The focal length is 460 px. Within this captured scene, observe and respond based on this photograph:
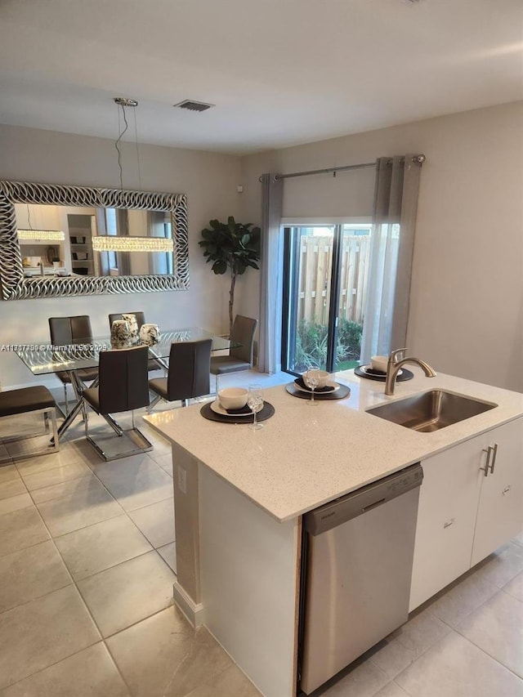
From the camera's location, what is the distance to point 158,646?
6.50ft

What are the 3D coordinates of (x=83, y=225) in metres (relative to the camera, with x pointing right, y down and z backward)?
(-1.99, -1.37, -5.11)

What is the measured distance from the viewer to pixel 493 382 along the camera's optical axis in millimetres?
3754

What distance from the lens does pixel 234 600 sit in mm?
1823

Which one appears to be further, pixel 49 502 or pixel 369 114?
pixel 369 114

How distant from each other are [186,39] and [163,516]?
2.78m

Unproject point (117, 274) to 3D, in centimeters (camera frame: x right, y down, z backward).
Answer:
(-172, -89, -543)

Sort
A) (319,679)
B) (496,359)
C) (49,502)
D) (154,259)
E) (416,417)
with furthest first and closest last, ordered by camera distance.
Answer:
(154,259) > (496,359) > (49,502) > (416,417) > (319,679)

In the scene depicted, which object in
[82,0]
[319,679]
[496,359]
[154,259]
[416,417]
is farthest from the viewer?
[154,259]

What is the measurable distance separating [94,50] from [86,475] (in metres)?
2.79

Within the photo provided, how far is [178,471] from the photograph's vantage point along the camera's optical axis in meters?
2.01

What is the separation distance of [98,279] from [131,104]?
7.05 ft

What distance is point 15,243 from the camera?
471 centimetres

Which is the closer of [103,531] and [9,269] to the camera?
[103,531]

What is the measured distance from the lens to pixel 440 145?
3.87 metres

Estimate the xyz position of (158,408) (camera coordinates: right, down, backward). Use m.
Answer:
(-1.09, 0.63, -4.79)

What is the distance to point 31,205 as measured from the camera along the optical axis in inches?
187

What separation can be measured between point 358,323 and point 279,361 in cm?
128

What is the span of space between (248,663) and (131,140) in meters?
5.14

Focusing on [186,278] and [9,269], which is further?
[186,278]

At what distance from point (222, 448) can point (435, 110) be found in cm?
337

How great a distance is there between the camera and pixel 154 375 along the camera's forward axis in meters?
5.48

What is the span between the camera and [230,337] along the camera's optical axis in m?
5.12
